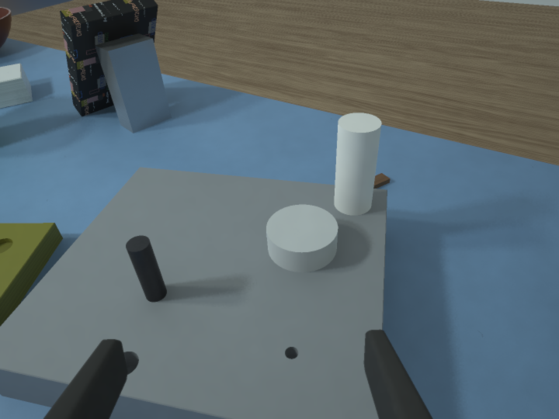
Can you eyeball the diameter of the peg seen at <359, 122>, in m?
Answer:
0.027 m
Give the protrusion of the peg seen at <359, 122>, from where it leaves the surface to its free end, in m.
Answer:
0.065 m
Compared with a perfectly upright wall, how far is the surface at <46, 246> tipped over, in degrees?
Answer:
0 degrees
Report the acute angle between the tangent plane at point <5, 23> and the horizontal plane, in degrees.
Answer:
68 degrees
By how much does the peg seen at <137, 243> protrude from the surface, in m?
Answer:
0.041 m
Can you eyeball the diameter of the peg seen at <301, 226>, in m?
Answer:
0.045 m
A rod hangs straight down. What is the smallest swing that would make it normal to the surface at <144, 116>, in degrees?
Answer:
90 degrees
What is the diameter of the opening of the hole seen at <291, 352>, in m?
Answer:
0.007 m
